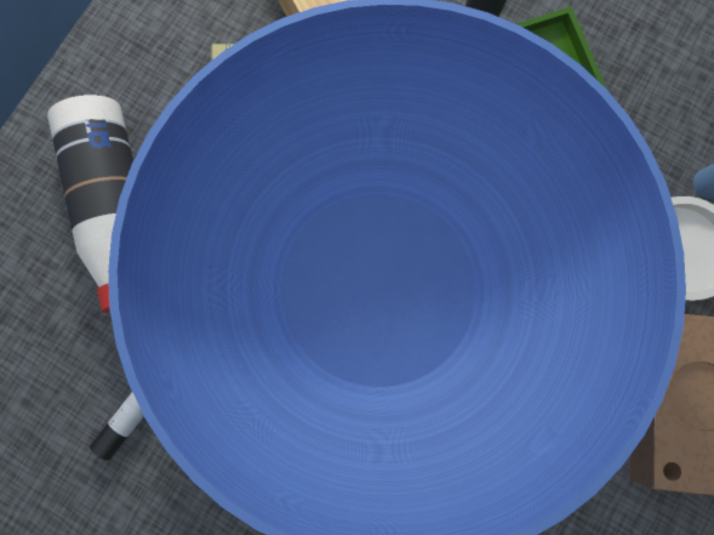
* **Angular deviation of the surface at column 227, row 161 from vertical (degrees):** 38
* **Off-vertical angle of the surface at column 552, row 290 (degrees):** 50
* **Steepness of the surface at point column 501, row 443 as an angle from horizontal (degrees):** 49
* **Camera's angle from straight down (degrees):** 9
